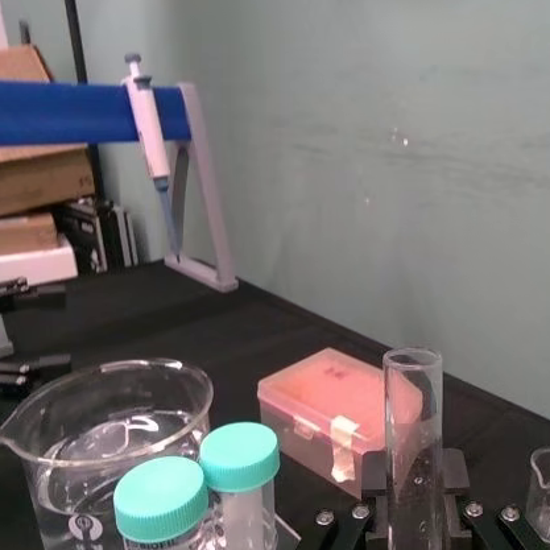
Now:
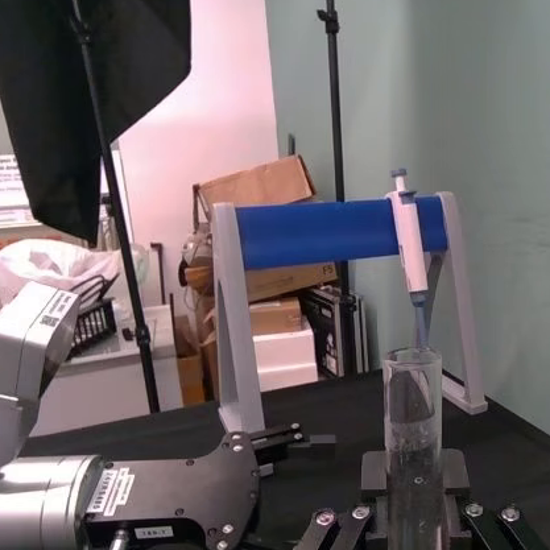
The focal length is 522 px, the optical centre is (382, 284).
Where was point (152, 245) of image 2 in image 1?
out of view
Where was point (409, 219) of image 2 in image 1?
[146, 105]
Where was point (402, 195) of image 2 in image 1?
[138, 81]
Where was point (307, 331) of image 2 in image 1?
[66, 249]
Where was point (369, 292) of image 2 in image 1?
[137, 207]
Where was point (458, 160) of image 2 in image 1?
[215, 62]
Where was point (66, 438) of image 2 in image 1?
out of view
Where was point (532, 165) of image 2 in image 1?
[283, 70]
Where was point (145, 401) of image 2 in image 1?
out of view
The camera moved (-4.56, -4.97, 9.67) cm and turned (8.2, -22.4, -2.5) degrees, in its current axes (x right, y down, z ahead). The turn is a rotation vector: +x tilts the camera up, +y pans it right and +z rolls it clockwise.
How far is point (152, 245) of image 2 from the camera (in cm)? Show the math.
In image 1: out of view, so can't triangulate
Estimated depth ≈ 251.5 cm
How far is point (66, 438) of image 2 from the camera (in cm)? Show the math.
In image 1: out of view, so can't triangulate
Estimated depth ≈ 62.9 cm
